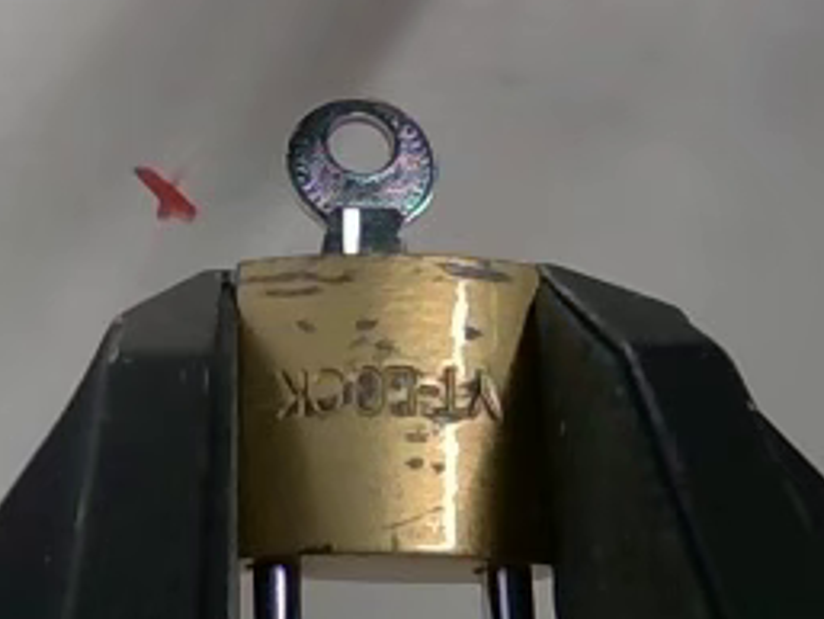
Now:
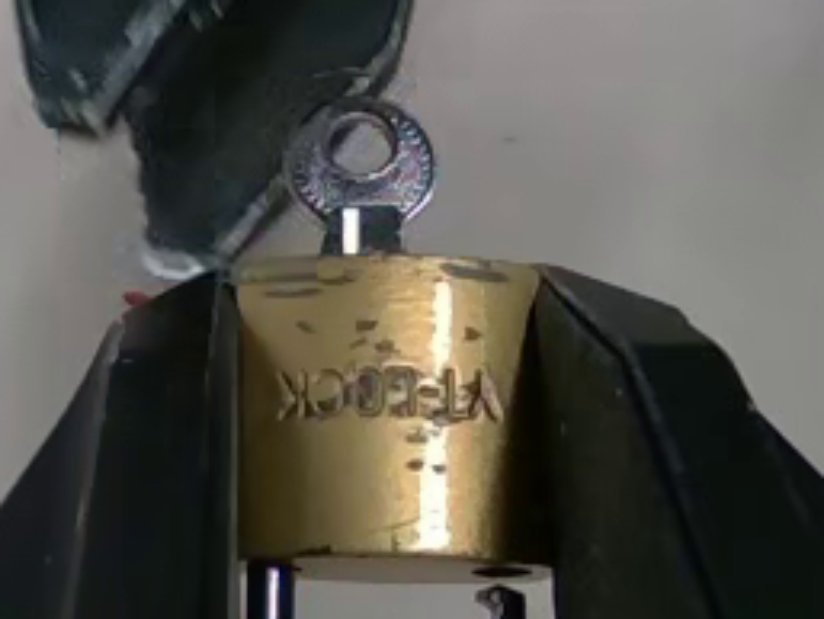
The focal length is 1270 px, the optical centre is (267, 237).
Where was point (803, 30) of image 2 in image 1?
[798, 29]
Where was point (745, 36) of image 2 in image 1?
[743, 28]
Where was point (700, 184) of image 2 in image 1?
[686, 155]
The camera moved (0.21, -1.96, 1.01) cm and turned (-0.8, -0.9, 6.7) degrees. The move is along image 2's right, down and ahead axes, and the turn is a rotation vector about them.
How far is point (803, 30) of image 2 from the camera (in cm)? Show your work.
Same point in image 1: (798, 29)
Lens distortion: small
With the camera's turn undone = (798, 29) rotated by (0.8, 0.9, -6.7) degrees = (794, -53)
Parallax in y = -53 - 30 = -83 px
Pixels from centre = -53 - 237 = -290 px
Depth = (focal length * move down - pixels from centre * move ahead) / parallax = (1270 * (-1.96) - (-290) * 1.01) / (-83) = (-2489.2 - (-292.9)) / (-83) = -2196.3 / (-83) = 26.5 cm
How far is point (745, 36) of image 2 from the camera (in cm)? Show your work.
Same point in image 1: (743, 28)
Lens distortion: small
With the camera's turn undone = (743, 28) rotated by (0.8, 0.9, -6.7) degrees = (738, -47)
Parallax in y = -47 - 36 = -83 px
Pixels from centre = -47 - 237 = -284 px
Depth = (focal length * move down - pixels from centre * move ahead) / parallax = (1270 * (-1.96) - (-284) * 1.01) / (-83) = (-2489.2 - (-286.84)) / (-83) = -2202.36 / (-83) = 26.5 cm
